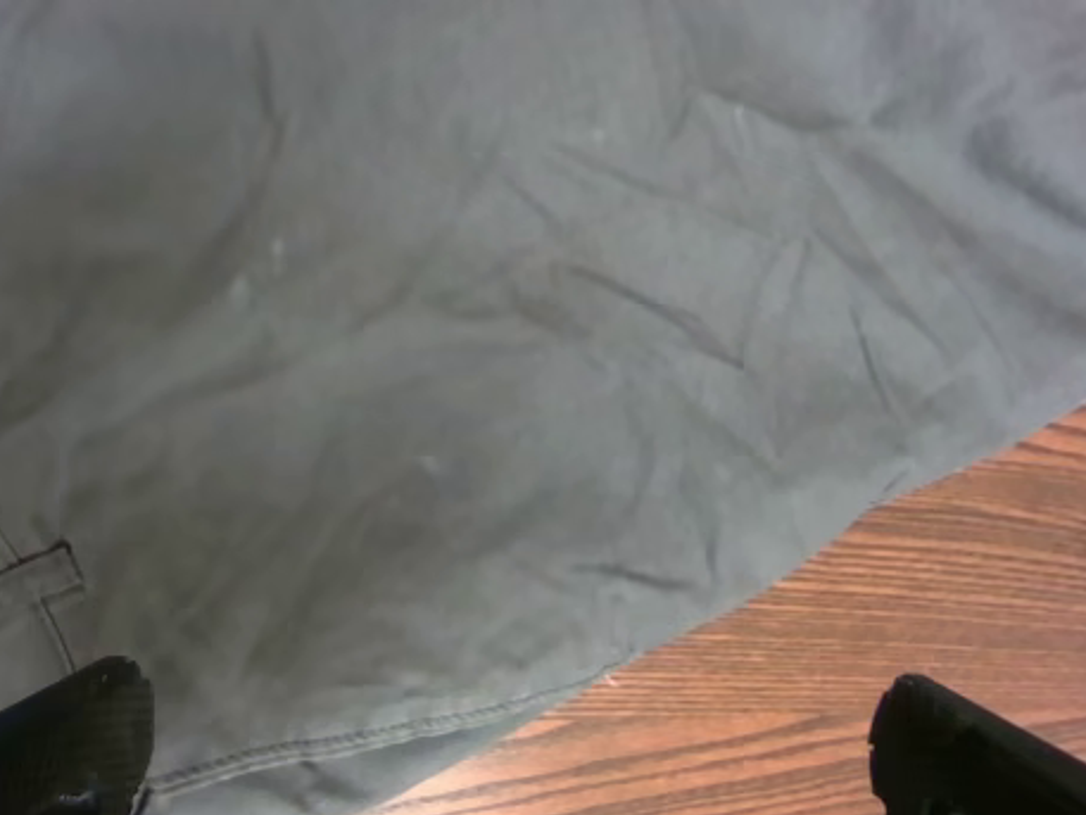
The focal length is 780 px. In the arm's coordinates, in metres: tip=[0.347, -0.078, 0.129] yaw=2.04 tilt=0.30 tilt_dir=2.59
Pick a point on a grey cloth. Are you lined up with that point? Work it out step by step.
Grey cloth: at (360, 340)
Spot straight below the gripper: (395, 407)
Gap right in the image ≈ -0.009 m
Gap up in the image ≈ 0.020 m
Image right, in the arm's axes = (cos(yaw), sin(yaw)) = (cos(2.04), sin(2.04)) = (-0.452, 0.892)
Image up, in the arm's axes = (-sin(yaw), cos(yaw)) = (-0.892, -0.452)
Move = gap right × image right + gap up × image up = -0.009 × (-0.452, 0.892) + 0.020 × (-0.892, -0.452) = (-0.014, -0.017) m
Goal = tip + move = (0.347, -0.078) + (-0.014, -0.017) = (0.333, -0.095) m
Distance to move = √((-0.014)² + (-0.017)²) = 0.022 m
Lined up (within 0.02 m)? 0.022 ≥ 0.02, so no
